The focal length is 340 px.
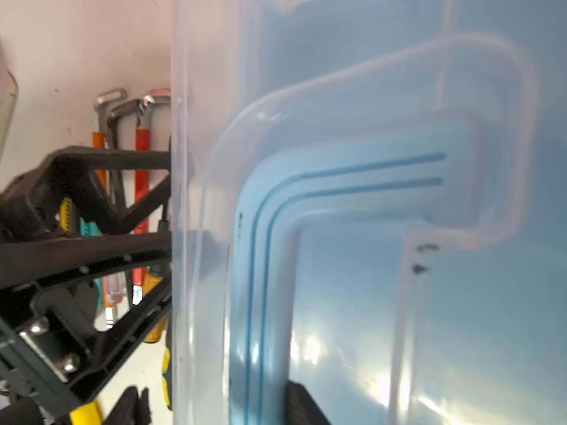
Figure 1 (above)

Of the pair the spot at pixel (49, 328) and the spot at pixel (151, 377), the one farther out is the spot at pixel (151, 377).
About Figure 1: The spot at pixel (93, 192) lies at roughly 7 inches from the camera.
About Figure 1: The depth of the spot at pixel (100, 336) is 5 inches.
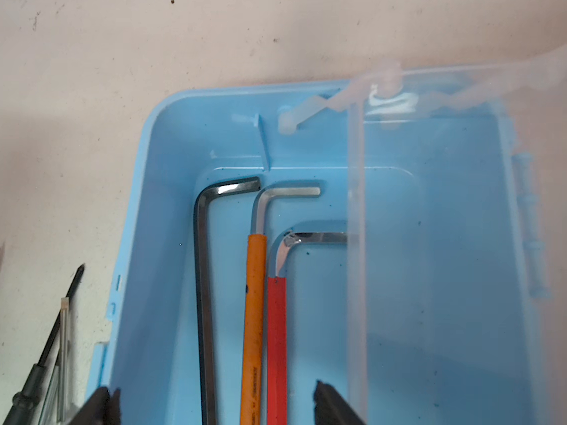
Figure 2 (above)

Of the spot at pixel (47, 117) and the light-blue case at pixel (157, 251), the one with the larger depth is the spot at pixel (47, 117).
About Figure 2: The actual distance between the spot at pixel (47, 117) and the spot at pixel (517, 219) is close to 12 inches.
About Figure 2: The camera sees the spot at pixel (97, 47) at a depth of 11 inches.
